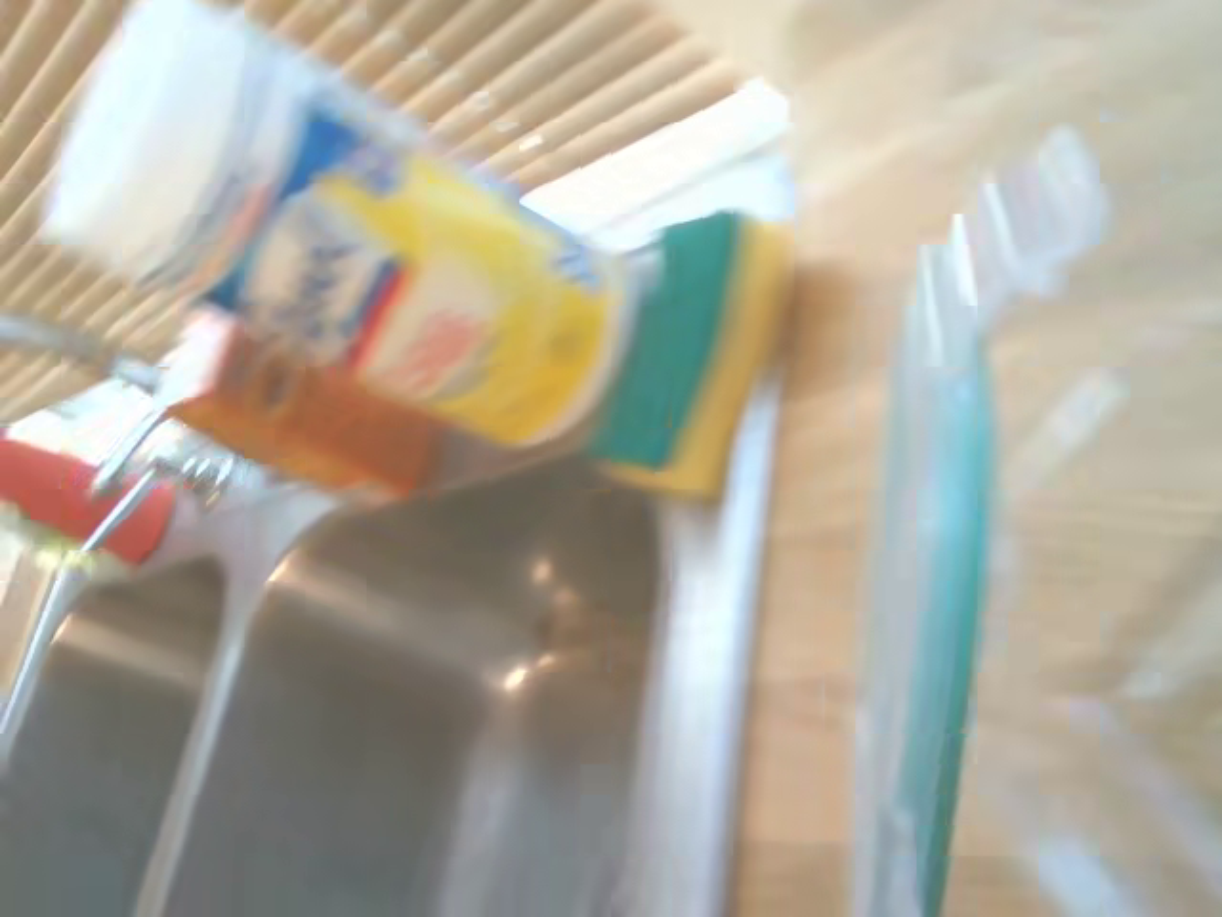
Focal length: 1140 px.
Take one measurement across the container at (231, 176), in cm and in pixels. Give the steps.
Real size ≈ 9.8 cm
Edge pixels: (292, 347), (404, 119)
Size in the image = √((404 − 292)² + (347 − 119)²) = 254 px
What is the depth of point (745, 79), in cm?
58.4
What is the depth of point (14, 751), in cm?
90.9
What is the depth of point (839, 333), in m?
0.399
